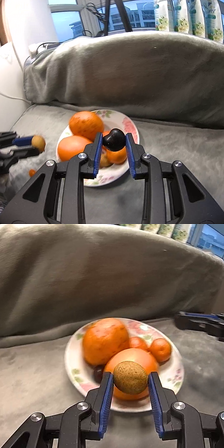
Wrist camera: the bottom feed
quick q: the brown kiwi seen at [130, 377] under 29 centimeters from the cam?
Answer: Yes.
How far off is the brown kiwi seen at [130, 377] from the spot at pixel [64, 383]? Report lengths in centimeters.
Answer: 13.1 centimeters.
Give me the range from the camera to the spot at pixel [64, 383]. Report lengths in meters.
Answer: 0.210 meters.
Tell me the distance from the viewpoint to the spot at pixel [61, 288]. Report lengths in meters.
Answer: 0.223 meters.
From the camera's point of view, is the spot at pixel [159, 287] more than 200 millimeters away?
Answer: Yes.
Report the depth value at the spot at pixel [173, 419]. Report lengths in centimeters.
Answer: 6.9 centimeters.
